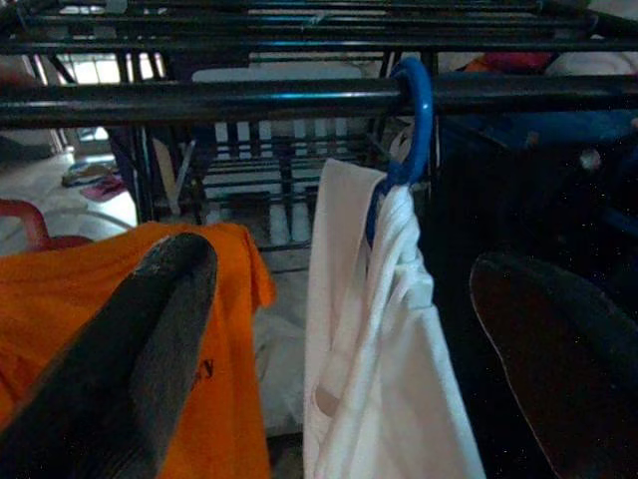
Tell which is farther away: point (537, 292) or point (444, 384).
1) point (537, 292) 2) point (444, 384)
=> 2)
So how far is point (425, 131) from point (106, 338)?
1) 183 millimeters 2) 85 millimeters
=> 1)
I want to know how far point (533, 333) is from the camera.
1) 133 millimeters 2) 79 millimeters 3) 47 millimeters 4) 224 millimeters
=> 2)
What depth would a depth sensor at the camera report for point (622, 320)?
1) 67 millimeters 2) 37 millimeters
=> 1)
What's the distance between point (533, 333) and point (537, 292)? No need to be exact.
=> 8 millimeters
Point (399, 276) farther than point (106, 338) by?
1) 153 millimeters 2) 295 millimeters 3) 570 millimeters 4) 79 millimeters
=> 1)
What's the camera's distance to point (425, 131)?
1) 206 millimeters 2) 630 millimeters 3) 361 millimeters 4) 1101 millimeters
=> 1)
How far do you reckon point (622, 320) is from point (399, 276)?
1) 81 millimeters 2) 147 millimeters
=> 2)
